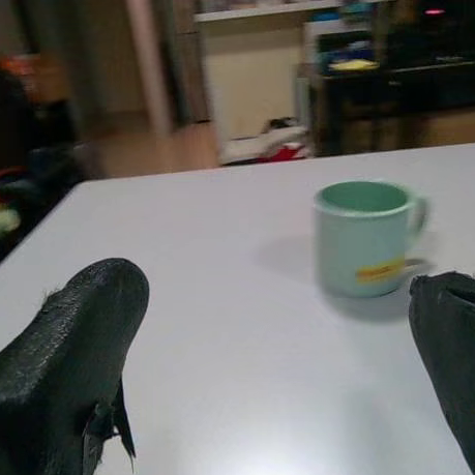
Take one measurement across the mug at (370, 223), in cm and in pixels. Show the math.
Real span ≈ 10.1 cm
Edge pixels: (370, 181), (370, 297)
Span in pixels = 297 − 181 = 116 px
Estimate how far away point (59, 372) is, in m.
0.062
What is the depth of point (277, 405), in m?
0.269
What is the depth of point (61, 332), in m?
0.066
